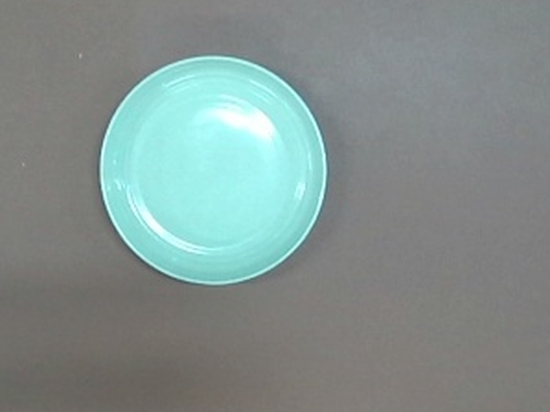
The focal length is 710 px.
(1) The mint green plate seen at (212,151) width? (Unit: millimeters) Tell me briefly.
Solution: The mint green plate seen at (212,151) is roughly 199 mm across.
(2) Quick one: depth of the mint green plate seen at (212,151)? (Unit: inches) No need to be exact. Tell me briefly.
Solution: The depth of the mint green plate seen at (212,151) is 25 in.
